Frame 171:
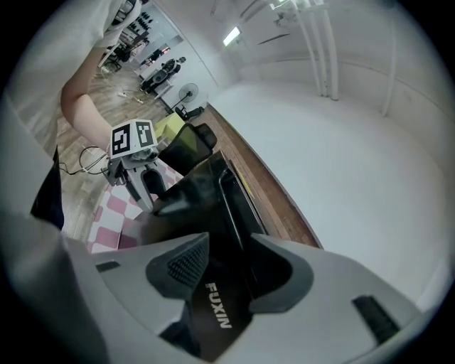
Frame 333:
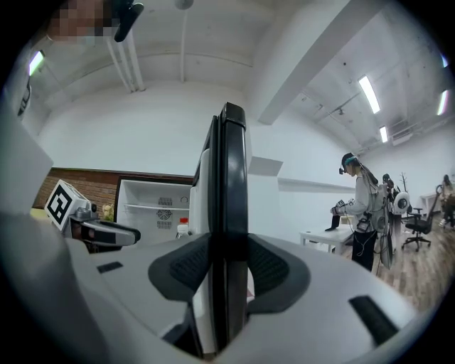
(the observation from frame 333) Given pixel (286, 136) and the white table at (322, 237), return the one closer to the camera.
the white table at (322, 237)
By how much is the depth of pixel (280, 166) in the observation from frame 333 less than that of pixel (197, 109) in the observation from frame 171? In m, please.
2.37 m
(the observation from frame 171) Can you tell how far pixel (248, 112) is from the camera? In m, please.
1.63 m
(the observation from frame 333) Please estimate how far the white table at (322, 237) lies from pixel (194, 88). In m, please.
2.71 m
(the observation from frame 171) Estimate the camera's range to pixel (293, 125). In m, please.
1.02 m
